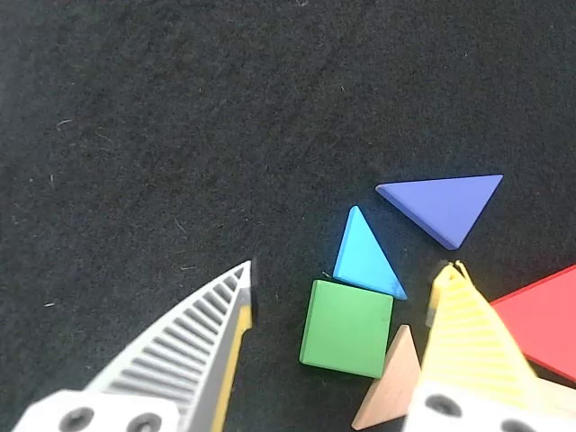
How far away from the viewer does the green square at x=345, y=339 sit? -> Around 0.172 m.
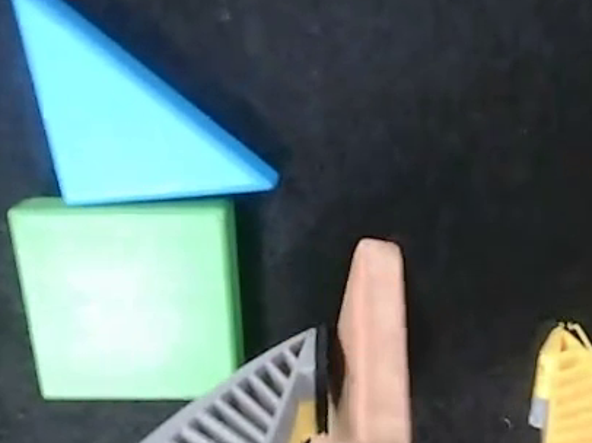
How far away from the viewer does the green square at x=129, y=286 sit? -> Around 0.108 m.
